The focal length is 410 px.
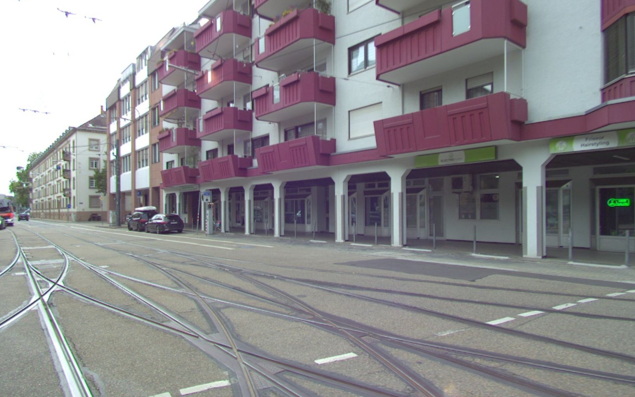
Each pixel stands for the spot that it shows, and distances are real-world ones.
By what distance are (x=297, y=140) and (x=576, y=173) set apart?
12.1 metres

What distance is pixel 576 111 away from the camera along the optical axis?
11636 mm

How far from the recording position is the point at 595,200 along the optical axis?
14.9 m

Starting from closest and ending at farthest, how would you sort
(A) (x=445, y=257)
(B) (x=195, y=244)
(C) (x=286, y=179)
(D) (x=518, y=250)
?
(A) (x=445, y=257)
(D) (x=518, y=250)
(B) (x=195, y=244)
(C) (x=286, y=179)

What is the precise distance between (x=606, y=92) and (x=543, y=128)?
160cm

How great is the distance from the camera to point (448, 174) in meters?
18.0

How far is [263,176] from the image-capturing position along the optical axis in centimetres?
2324

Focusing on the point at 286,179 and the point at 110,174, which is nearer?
the point at 286,179

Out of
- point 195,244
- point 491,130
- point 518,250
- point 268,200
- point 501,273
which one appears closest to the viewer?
point 501,273

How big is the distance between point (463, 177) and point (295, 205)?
12.1 m

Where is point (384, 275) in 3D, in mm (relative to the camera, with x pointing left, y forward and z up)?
(-1552, 9553, -1748)

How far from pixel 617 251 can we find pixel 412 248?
643cm

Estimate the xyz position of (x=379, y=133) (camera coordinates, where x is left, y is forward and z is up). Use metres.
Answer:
(-2.24, 15.08, 2.30)

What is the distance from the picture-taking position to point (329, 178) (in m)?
19.6

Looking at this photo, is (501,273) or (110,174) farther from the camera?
(110,174)

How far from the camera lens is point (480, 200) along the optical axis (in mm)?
20667

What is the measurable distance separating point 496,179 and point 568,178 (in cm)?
589

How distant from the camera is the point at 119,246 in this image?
1900 centimetres

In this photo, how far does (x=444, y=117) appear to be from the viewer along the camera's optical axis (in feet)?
42.8

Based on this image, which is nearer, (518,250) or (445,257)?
(445,257)

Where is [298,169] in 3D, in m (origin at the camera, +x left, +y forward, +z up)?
(0.95, 19.68, 1.36)

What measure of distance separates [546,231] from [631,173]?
433cm

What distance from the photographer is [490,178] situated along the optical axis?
21.4m
